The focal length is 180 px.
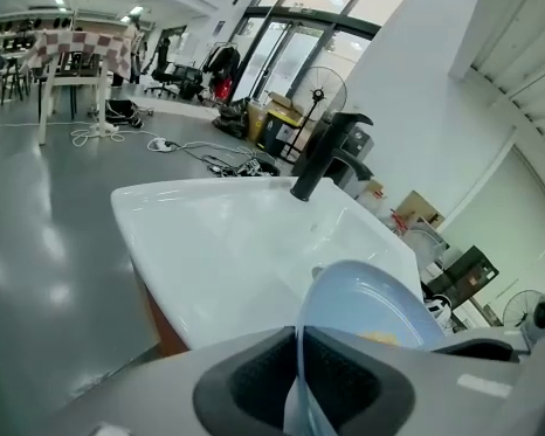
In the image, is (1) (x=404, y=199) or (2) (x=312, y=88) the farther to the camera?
(2) (x=312, y=88)

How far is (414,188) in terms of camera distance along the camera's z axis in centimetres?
195.9

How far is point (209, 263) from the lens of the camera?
0.15 meters

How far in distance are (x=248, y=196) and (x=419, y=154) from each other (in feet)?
8.65

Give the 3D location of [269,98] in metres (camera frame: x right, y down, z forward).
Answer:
(-0.094, -2.091, 2.886)

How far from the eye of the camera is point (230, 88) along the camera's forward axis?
352.2cm

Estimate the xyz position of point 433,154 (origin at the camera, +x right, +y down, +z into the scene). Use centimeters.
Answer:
(203.7, -91.4, 173.4)

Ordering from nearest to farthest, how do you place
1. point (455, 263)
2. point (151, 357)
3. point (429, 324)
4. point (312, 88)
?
point (429, 324)
point (151, 357)
point (455, 263)
point (312, 88)

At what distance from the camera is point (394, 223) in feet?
5.58

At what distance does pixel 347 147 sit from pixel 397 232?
107.0cm

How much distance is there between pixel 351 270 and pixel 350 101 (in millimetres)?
2869

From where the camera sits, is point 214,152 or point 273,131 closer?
point 214,152

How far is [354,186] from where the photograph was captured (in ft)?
7.96

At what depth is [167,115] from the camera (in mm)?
2061

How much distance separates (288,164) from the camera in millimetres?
2553

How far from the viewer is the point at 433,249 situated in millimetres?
1496

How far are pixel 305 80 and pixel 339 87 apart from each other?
839 mm

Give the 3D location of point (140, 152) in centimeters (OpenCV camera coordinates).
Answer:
(-94.5, -48.9, 113.6)

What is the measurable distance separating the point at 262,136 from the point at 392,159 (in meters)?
1.80

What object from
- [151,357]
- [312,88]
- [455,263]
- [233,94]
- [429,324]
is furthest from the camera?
[233,94]

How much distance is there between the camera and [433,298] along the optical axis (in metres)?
1.32

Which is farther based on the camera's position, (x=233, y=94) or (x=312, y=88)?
(x=233, y=94)

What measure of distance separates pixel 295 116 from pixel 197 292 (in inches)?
120.34
